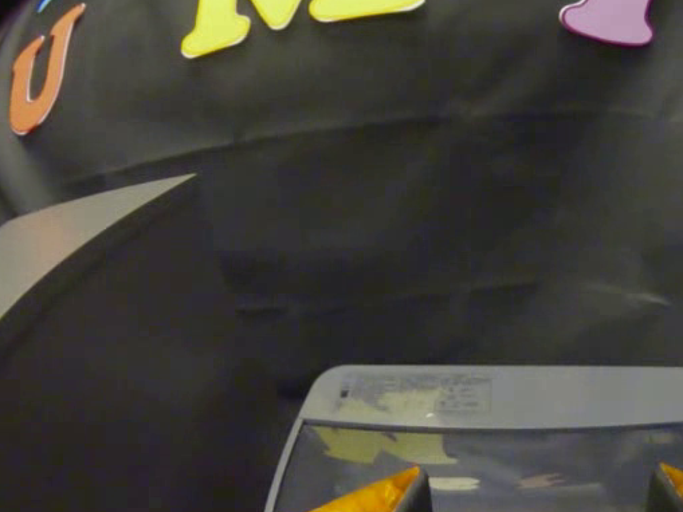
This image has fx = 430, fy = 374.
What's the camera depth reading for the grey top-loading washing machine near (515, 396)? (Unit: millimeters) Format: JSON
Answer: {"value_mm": 277}
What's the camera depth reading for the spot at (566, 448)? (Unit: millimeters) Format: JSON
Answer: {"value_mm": 233}
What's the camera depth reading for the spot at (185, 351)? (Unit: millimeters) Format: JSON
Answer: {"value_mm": 317}
